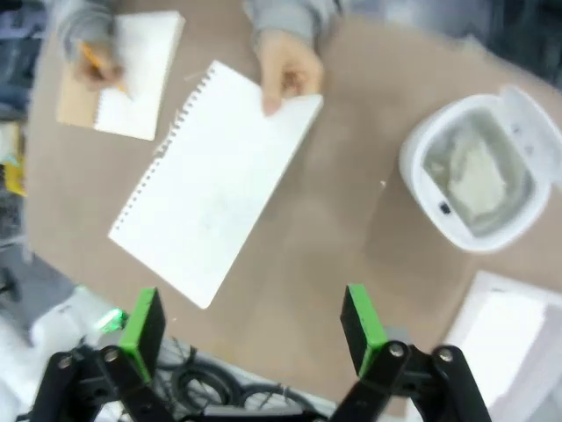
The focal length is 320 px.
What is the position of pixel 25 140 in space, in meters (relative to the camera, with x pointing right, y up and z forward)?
(-1.579, 0.481, 1.471)

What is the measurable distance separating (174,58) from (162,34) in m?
0.05

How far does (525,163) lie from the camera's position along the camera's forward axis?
0.23m

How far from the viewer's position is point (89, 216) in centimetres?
54.7

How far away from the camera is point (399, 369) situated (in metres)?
0.09

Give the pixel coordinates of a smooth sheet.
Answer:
(216, 179)

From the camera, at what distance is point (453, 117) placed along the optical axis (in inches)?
9.49

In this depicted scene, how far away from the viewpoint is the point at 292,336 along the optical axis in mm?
482

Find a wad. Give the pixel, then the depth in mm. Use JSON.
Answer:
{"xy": [479, 176], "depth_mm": 282}

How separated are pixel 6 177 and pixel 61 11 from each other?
1.92 m

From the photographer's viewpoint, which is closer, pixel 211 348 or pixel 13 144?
pixel 211 348

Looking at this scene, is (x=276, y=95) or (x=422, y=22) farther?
(x=422, y=22)

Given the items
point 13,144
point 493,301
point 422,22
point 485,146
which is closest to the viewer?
point 485,146

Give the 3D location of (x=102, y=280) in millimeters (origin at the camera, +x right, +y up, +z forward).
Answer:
(-367, -127, 577)

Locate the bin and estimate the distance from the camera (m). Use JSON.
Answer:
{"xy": [414, 172], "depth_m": 0.255}

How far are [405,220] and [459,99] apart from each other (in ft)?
0.57

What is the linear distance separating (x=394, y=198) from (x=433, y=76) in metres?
0.17

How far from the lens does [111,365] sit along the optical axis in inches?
3.27

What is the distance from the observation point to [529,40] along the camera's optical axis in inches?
27.91

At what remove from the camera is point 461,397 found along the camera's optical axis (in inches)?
2.81
